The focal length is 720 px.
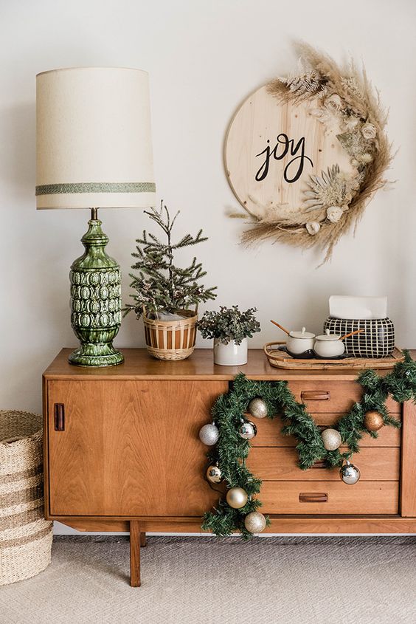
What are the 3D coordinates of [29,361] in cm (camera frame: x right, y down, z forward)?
(-70, 20, 284)

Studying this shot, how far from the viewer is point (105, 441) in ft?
7.88

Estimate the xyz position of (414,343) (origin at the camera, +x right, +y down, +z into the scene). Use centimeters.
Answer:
(81, 12, 282)

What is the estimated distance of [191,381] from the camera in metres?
2.38

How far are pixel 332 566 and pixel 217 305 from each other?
107cm

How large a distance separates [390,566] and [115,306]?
140 cm

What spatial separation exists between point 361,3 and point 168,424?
1676 mm

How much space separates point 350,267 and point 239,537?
3.77 ft

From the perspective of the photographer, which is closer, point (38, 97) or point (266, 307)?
point (38, 97)

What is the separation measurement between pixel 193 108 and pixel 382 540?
184 centimetres

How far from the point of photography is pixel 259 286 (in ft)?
9.15

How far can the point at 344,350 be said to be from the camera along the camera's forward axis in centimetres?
254

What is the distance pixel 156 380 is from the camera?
93.5 inches

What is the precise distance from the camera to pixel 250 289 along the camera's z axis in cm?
279

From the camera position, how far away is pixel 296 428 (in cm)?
234

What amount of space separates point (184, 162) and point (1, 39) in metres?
0.82

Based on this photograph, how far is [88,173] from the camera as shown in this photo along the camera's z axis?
2.29 m

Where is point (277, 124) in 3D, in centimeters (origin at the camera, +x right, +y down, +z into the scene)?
(26, -70, 268)

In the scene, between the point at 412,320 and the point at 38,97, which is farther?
the point at 412,320

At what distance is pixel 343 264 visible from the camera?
2.77 m
